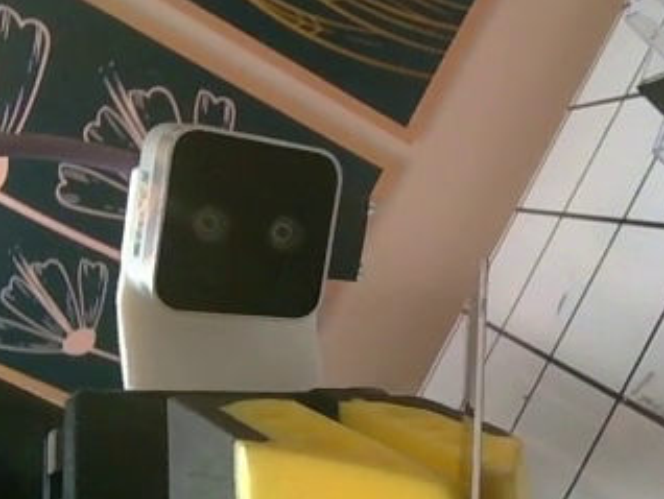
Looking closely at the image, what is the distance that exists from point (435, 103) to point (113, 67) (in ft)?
0.89

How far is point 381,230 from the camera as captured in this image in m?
0.75

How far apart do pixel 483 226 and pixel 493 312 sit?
129 millimetres

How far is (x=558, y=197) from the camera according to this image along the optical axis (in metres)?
0.63

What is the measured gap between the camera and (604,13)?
2.471 feet

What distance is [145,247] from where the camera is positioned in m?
0.19

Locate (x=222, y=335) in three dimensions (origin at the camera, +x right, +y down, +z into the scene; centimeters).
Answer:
(-2.5, 2.0, 19.6)

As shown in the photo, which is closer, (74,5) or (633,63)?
(633,63)

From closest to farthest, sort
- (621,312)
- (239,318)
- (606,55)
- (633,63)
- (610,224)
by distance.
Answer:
(239,318)
(621,312)
(610,224)
(633,63)
(606,55)

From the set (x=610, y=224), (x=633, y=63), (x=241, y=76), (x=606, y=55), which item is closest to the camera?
(x=610, y=224)

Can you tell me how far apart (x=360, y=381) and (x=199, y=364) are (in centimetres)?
57.4

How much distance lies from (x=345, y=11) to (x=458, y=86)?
0.384 ft

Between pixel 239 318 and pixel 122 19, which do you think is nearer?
pixel 239 318

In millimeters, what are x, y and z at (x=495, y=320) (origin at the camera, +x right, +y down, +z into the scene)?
(128, 55, 632)

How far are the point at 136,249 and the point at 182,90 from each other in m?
0.55

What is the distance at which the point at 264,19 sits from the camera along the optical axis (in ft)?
2.41

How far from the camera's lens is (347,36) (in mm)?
742

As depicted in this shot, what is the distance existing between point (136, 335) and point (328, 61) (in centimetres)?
57.5

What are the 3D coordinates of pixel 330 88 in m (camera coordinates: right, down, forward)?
(0.001, -0.139, 0.743)

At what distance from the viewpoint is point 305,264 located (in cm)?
20.1

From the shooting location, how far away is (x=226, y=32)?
0.73 m

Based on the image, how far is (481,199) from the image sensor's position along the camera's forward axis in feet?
2.47

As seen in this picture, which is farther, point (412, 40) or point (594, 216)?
point (412, 40)
